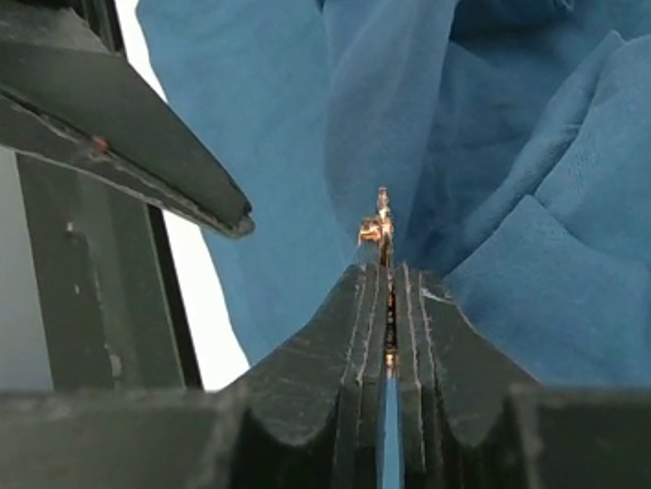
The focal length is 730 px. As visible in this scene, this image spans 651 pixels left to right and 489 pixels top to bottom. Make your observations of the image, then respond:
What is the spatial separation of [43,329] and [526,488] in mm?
558

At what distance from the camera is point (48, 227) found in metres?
0.547

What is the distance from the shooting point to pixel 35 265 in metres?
0.559

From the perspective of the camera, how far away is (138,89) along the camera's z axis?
0.183 meters

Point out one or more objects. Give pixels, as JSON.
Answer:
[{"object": "brooch", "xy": [377, 227]}]

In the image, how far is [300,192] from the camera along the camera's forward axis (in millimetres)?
392

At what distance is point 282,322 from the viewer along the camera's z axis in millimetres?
398

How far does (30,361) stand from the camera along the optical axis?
22.06 inches

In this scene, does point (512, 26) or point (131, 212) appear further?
point (131, 212)

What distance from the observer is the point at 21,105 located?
146 mm

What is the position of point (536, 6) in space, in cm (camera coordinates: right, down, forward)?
(8.5, -9.6, 27.8)

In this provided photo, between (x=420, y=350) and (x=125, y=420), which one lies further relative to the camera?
(x=420, y=350)

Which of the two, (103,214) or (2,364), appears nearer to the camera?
(103,214)

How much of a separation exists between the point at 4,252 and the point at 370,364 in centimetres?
55.3

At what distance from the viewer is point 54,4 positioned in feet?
0.598

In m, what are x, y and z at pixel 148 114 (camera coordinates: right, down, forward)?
(-0.043, -0.032, 0.178)

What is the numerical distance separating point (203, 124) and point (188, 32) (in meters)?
0.062
